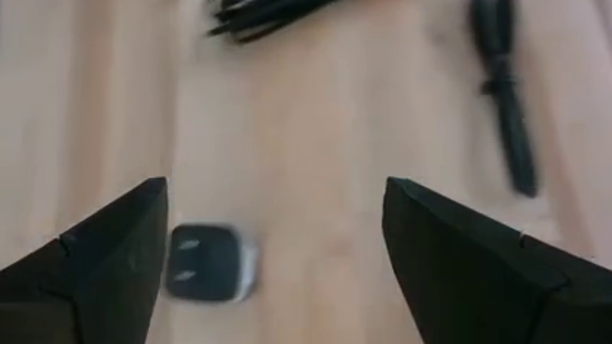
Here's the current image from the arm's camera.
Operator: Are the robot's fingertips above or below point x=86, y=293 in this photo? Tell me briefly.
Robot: In the photo, the robot's fingertips are above point x=86, y=293.
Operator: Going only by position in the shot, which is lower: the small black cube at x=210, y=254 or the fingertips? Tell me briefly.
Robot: The small black cube at x=210, y=254 is lower in the shot.
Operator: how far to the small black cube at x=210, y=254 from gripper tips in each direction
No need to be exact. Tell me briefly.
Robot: Shift 2 centimeters to the left, 7 centimeters down and 7 centimeters forward.
